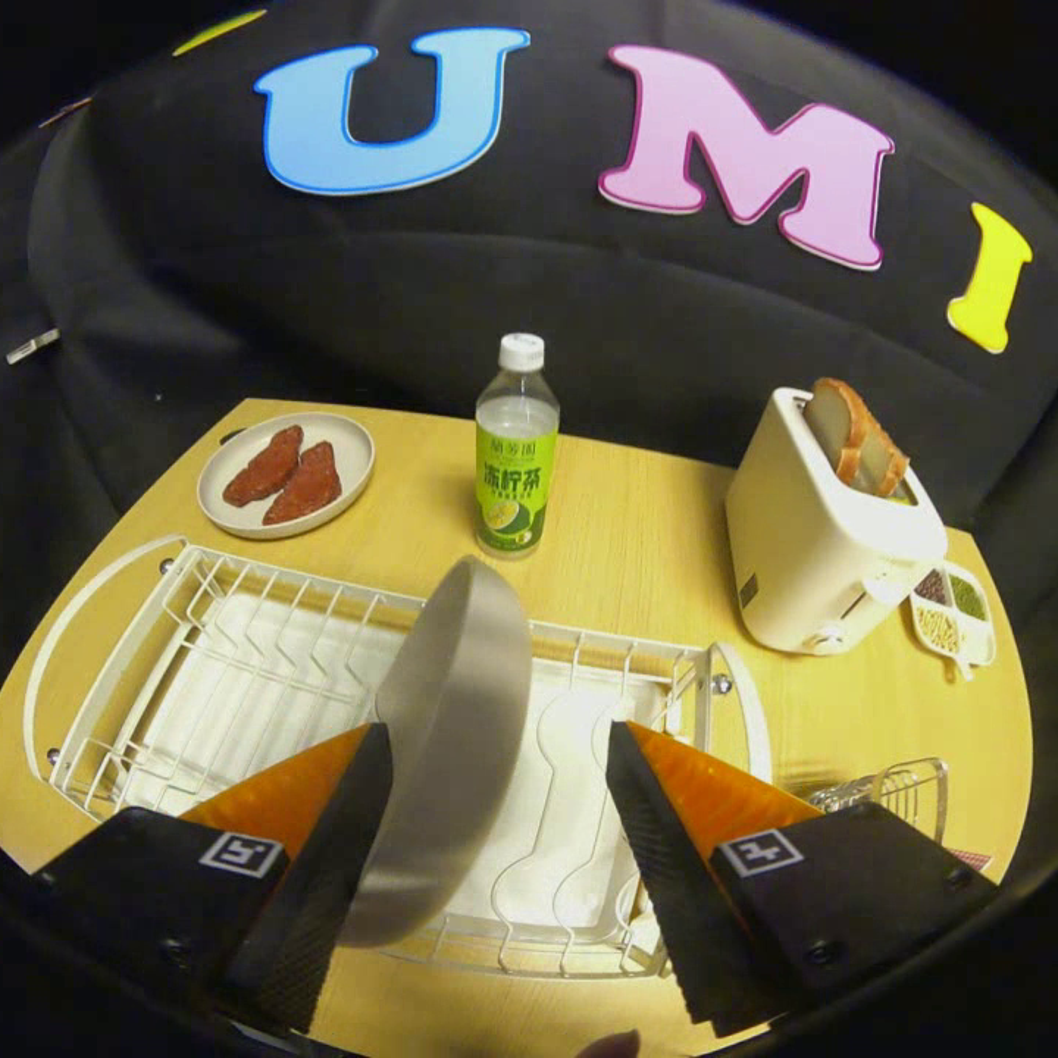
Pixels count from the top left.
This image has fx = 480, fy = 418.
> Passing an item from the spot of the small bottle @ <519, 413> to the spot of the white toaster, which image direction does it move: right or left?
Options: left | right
right
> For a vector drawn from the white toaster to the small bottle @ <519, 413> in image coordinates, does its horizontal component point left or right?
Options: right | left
left
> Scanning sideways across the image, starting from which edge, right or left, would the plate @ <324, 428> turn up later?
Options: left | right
right
